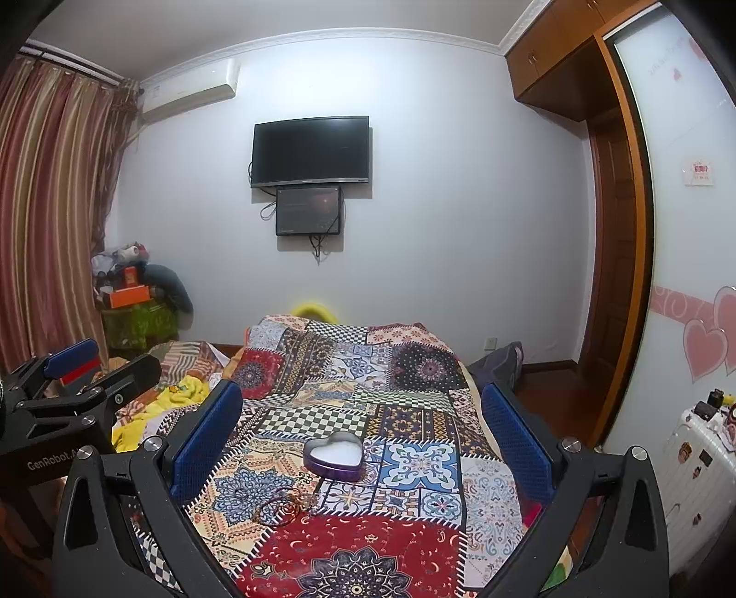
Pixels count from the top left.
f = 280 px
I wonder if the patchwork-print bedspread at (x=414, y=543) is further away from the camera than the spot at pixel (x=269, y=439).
no
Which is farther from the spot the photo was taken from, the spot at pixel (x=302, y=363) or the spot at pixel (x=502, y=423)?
spot at pixel (x=302, y=363)
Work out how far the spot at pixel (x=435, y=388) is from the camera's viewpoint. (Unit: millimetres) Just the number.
828
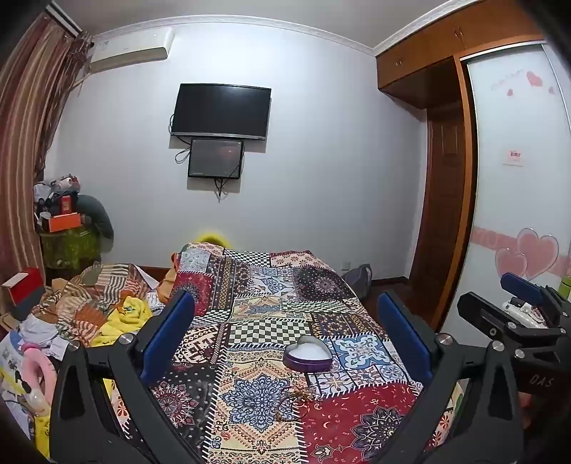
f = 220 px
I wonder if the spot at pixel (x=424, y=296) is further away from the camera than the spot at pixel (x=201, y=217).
yes
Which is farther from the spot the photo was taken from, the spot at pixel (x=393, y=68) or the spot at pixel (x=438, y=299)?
spot at pixel (x=438, y=299)
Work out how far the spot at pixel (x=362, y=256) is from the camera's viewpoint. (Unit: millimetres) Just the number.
2069
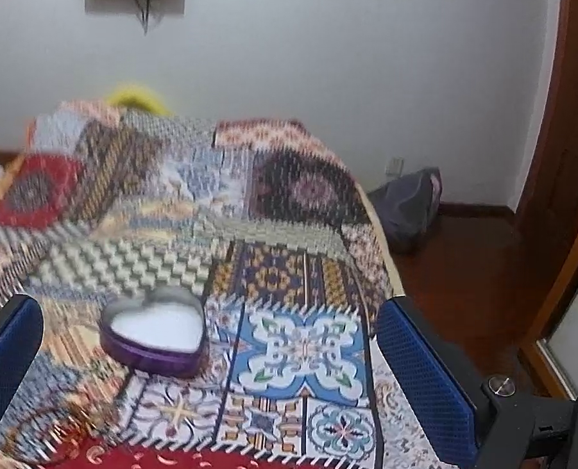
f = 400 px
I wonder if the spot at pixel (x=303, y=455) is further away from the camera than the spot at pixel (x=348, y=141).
no
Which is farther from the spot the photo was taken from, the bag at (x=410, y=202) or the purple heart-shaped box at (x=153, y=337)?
bag
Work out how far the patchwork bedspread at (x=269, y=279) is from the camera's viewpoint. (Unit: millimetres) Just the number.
484
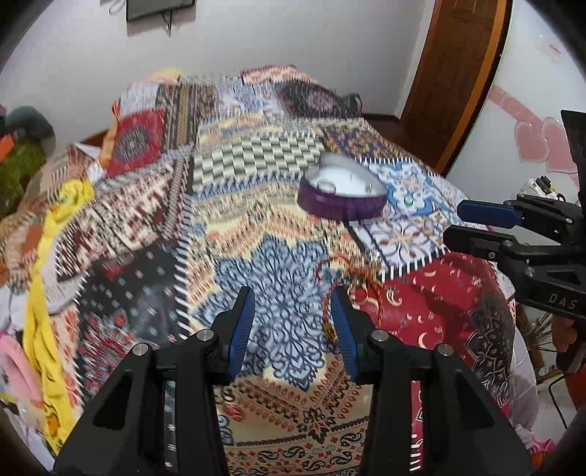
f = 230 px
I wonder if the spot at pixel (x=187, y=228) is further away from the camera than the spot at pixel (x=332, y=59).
no
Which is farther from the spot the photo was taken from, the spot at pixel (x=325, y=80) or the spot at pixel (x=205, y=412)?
spot at pixel (x=325, y=80)
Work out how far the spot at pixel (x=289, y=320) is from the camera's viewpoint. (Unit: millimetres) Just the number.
172
